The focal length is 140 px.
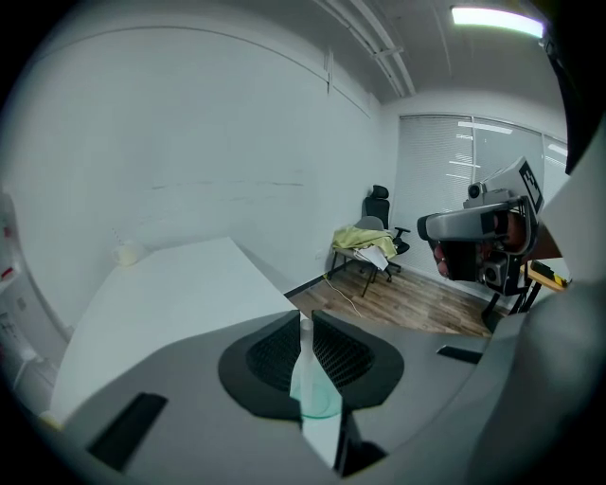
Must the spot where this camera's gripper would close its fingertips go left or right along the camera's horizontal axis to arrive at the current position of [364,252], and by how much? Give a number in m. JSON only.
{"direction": "right", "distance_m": 0.563}

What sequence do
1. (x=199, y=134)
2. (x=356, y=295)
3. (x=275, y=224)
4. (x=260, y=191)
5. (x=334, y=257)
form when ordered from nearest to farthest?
(x=199, y=134) < (x=260, y=191) < (x=275, y=224) < (x=356, y=295) < (x=334, y=257)

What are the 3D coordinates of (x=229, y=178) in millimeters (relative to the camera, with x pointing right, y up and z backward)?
(-423, 365, -728)

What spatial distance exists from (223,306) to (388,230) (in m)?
2.12

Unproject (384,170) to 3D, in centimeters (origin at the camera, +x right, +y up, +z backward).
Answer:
(121.8, 108.3, -184.2)

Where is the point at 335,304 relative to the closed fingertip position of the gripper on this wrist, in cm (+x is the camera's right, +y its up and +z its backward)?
(30.2, -55.0, -118.9)

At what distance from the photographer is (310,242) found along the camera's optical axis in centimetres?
132.3

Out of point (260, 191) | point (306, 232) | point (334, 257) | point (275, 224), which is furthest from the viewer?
point (334, 257)

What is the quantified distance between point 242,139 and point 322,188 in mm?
761

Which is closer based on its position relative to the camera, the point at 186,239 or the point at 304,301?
the point at 186,239

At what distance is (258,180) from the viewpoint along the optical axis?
846mm

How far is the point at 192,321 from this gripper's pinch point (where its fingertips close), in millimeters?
310

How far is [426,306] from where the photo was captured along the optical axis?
125.7 centimetres

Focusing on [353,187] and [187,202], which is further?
[353,187]

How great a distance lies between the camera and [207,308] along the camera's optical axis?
0.29 m

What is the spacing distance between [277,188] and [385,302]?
151.7 cm

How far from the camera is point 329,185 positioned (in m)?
1.28

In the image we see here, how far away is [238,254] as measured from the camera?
1.827 ft

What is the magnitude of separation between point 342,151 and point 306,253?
1.08 m

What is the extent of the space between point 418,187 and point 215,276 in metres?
2.38

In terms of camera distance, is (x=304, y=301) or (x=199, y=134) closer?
(x=199, y=134)

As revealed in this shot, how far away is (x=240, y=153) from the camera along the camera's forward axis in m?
0.72

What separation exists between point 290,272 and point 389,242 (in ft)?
3.19

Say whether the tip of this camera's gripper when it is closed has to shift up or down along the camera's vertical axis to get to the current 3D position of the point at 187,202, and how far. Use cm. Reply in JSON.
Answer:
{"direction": "up", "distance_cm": 26.3}

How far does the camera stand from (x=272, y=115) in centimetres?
74.3

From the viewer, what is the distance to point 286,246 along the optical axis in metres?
1.15

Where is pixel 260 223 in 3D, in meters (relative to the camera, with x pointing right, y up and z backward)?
(-0.290, 0.130, -0.944)
